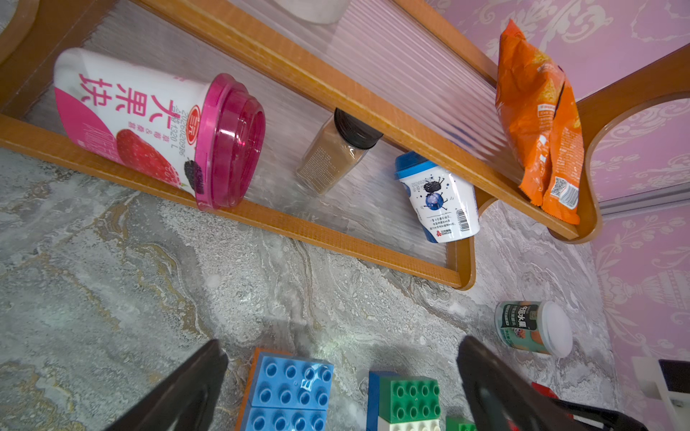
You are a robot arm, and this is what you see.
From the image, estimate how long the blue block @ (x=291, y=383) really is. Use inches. approximately 2.6 in
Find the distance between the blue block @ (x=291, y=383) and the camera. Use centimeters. approximately 19.4 cm
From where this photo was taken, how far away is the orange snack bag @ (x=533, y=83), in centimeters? approximately 19.8 cm
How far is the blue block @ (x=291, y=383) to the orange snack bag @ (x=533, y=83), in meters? approximately 0.302 m
